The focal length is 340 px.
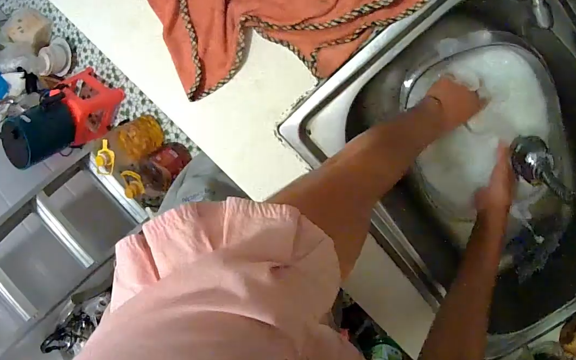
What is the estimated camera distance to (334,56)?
34.7cm

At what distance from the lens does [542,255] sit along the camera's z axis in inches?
19.98

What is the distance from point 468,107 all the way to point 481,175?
0.342 ft

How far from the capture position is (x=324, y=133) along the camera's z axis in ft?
1.316

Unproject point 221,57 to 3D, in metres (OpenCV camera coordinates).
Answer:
(-0.077, -0.147, 0.376)

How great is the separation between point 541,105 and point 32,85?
1.781 m

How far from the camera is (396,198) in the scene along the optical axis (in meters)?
0.532

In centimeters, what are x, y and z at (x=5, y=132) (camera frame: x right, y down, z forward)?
(-105.2, -20.5, 92.1)

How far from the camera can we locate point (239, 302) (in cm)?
12.9

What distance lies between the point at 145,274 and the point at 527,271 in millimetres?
673

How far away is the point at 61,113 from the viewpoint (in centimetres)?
105.9

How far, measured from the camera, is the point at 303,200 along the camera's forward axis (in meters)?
0.250

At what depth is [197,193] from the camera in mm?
570

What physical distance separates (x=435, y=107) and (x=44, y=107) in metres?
1.259

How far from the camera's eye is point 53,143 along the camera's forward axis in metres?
1.035

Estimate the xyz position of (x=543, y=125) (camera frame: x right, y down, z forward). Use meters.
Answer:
(0.401, -0.091, 0.404)
